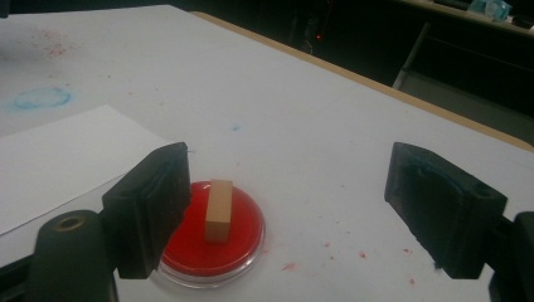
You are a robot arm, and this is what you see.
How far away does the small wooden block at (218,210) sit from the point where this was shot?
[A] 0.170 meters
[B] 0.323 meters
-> [A]
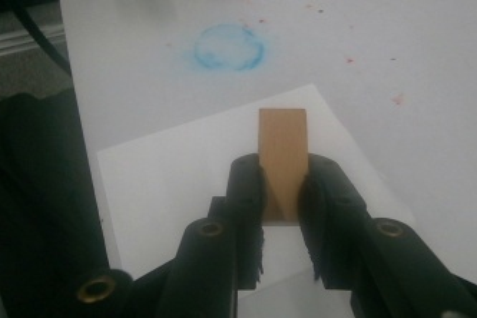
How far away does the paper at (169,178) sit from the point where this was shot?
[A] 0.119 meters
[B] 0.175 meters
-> [B]
